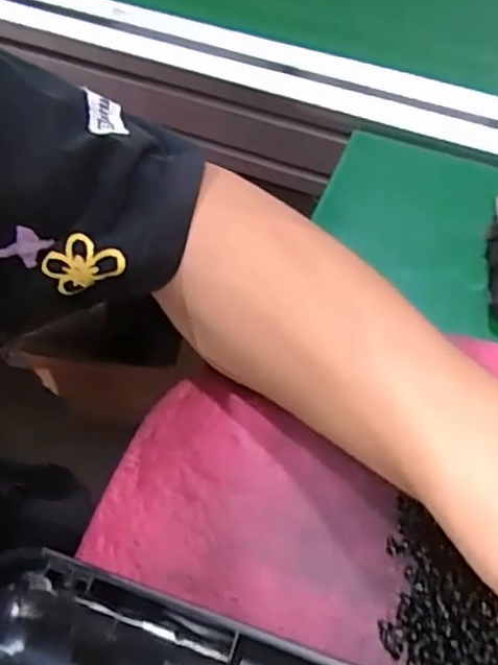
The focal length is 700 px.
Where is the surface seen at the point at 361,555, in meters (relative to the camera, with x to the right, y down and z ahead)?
(0.041, 0.081, 0.267)

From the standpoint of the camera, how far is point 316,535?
0.890 feet

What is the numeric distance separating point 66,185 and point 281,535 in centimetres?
15.8

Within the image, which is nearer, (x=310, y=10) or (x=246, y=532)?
(x=246, y=532)

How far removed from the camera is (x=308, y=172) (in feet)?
1.44

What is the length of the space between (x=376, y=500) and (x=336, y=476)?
0.68 inches

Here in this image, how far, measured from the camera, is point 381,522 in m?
0.27

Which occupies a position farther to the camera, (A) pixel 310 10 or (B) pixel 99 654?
(A) pixel 310 10

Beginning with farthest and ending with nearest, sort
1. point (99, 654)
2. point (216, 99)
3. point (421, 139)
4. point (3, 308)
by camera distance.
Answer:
point (216, 99) > point (421, 139) > point (3, 308) > point (99, 654)

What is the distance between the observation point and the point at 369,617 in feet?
0.84

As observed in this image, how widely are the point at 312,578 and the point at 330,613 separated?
0.50 inches

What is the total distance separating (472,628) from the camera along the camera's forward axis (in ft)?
0.81

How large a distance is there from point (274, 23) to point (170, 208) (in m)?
0.21

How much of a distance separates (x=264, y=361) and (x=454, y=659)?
0.383ft

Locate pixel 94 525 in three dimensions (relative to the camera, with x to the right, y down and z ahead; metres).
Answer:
(-0.060, 0.074, 0.279)

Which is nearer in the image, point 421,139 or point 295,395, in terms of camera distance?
point 295,395

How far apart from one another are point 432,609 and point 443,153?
8.55 inches

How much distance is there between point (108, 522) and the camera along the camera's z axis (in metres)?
0.28

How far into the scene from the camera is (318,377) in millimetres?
238

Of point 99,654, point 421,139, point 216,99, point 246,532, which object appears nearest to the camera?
point 99,654

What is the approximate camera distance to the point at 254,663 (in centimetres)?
24.1

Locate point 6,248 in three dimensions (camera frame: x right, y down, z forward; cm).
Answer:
(-9.9, -3.4, 28.5)

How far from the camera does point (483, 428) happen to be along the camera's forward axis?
202 millimetres
